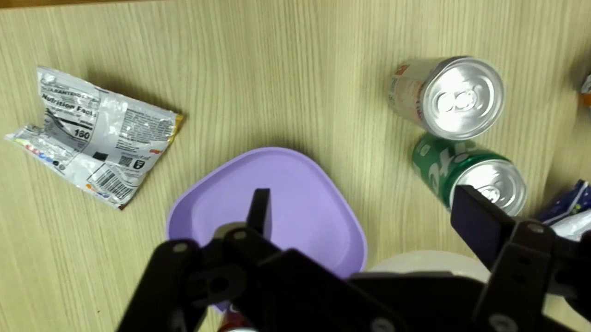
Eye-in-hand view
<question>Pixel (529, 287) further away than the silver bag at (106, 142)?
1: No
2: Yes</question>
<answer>1</answer>
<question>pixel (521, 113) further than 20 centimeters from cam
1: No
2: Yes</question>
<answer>2</answer>
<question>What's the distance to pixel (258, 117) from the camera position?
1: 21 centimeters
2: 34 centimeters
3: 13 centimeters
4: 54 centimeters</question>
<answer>2</answer>
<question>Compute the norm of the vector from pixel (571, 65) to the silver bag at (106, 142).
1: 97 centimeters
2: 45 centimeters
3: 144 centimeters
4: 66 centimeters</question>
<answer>2</answer>
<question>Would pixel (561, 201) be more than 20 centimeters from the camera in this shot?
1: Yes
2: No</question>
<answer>1</answer>
